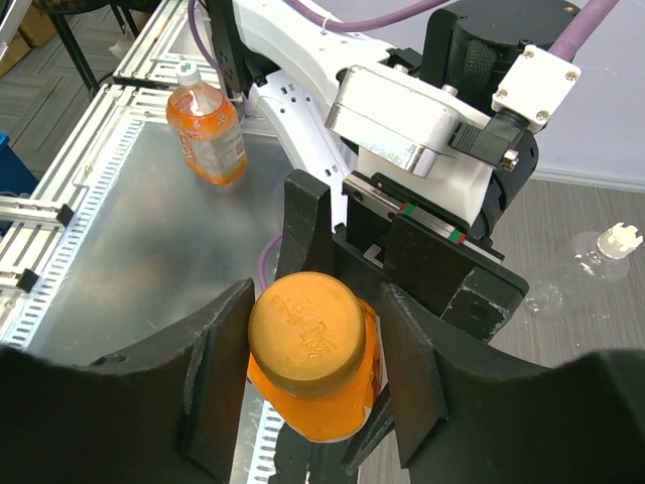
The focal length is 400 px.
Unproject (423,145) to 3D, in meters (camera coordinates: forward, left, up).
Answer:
(0.119, -0.030, 0.029)

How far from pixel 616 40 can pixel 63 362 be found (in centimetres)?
87.5

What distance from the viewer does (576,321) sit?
0.56 metres

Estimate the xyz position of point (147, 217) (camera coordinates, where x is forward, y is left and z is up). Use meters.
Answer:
(0.639, 0.287, 0.039)

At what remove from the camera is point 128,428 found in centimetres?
5.6

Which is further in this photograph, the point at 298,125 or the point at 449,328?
the point at 298,125

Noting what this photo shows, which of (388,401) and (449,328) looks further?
(388,401)

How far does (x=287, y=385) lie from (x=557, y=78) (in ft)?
0.39

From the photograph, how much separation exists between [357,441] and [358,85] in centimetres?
15.7

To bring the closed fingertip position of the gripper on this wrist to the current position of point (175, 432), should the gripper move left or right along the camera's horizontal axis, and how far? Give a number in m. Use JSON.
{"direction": "left", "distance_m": 0.022}

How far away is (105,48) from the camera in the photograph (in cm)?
205.5

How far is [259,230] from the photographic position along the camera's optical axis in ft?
2.06

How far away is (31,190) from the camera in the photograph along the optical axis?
4.419 ft

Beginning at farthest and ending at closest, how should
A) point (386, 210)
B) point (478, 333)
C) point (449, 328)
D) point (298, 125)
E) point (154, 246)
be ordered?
1. point (154, 246)
2. point (298, 125)
3. point (386, 210)
4. point (478, 333)
5. point (449, 328)

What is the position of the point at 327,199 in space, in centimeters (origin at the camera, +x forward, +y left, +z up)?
(17.8, -0.1, 1.9)

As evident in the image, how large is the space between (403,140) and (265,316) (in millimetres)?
70

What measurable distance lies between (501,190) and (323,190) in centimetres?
10.8

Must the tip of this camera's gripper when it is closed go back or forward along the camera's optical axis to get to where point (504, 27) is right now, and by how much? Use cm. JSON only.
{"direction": "forward", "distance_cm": 2.0}

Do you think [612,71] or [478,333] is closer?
[478,333]

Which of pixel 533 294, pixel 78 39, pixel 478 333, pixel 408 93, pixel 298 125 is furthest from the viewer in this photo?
pixel 78 39

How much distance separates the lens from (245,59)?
415mm

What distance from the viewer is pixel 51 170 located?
0.69 meters

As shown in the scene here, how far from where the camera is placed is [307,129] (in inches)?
17.51

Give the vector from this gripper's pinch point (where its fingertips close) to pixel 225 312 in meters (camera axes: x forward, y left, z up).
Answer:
(-0.043, 0.024, -0.001)

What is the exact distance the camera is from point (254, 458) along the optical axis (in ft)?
1.55

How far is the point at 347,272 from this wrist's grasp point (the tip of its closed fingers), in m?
0.08

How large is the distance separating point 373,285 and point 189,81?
43.7 cm
